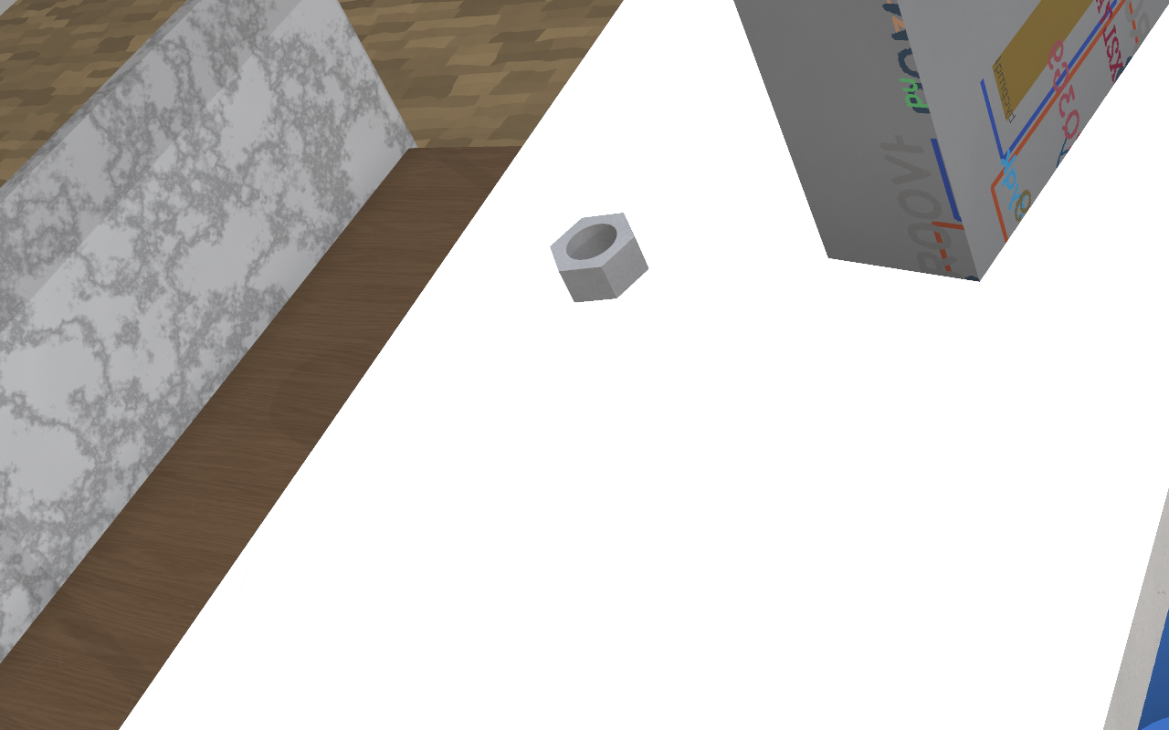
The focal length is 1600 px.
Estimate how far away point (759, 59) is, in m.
0.319
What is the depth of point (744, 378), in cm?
33.5
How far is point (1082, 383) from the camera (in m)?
0.298
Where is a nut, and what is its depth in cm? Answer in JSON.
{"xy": [599, 257], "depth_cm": 36.8}
